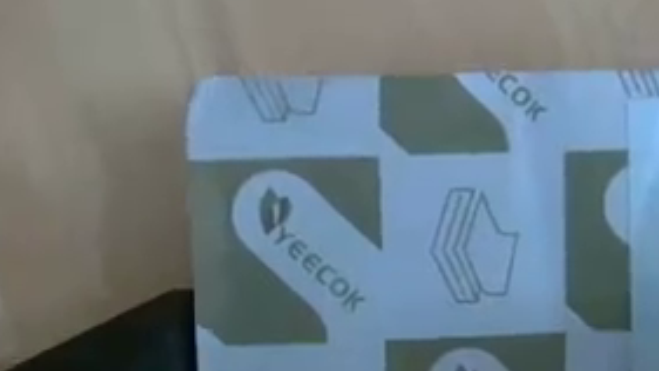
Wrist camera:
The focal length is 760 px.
What's the camera's distance to the spot at (622, 130)? Answer in centimeters. Answer in JSON.
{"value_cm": 8.6}
What's the camera's distance to the spot at (120, 48)? Answer in centimeters. Answer in JSON.
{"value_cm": 8.8}
What's the camera's distance to the spot at (425, 327)? Answer in centimeters. Answer in JSON.
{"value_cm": 8.9}
What's the camera's distance to the spot at (484, 334)? Answer in centimeters. Answer in JSON.
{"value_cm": 8.8}
